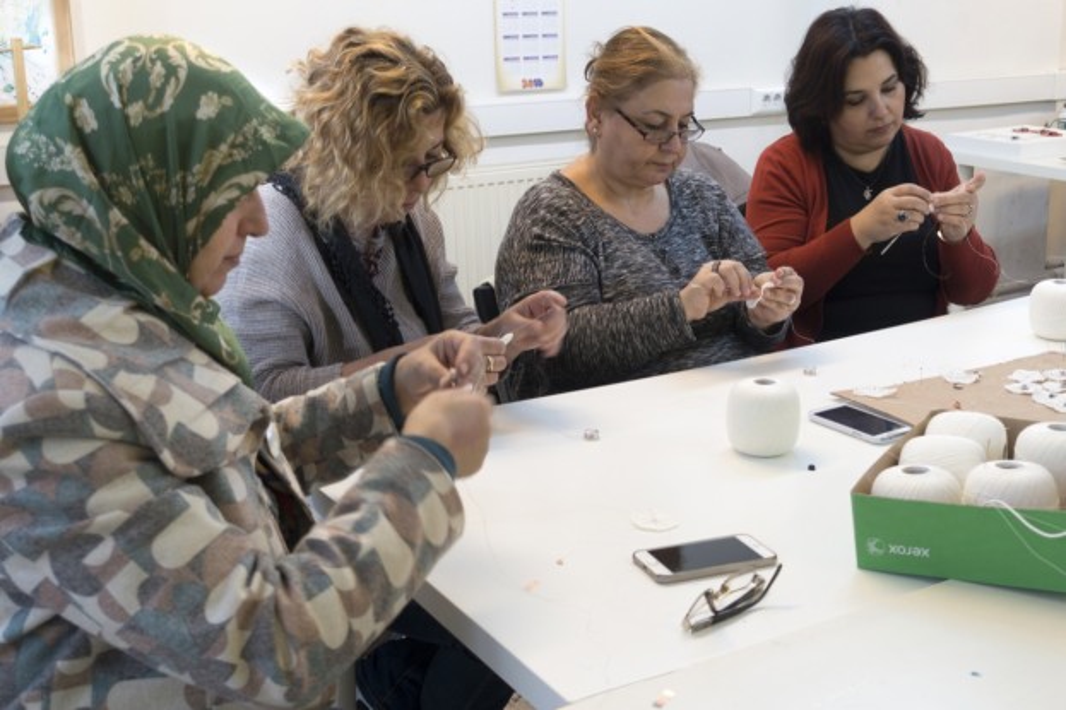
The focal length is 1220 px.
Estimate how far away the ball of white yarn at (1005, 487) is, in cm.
123.8
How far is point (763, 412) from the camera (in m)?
1.590
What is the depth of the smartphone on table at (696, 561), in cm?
129.9
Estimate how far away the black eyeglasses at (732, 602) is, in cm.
120.8
